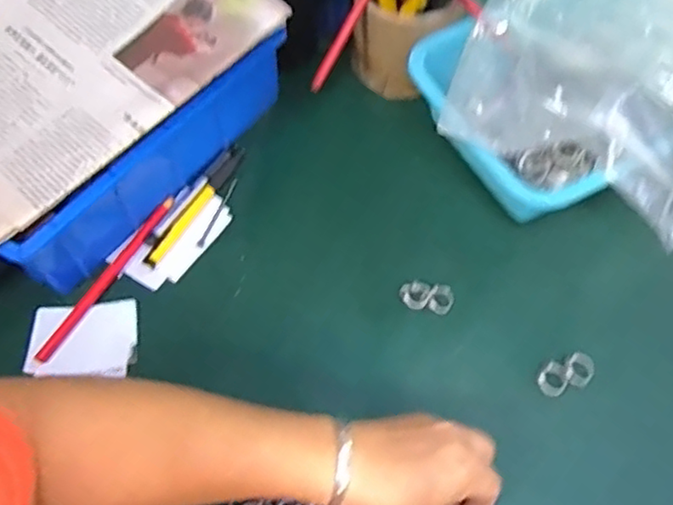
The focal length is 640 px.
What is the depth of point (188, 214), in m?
0.553
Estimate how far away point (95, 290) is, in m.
0.516
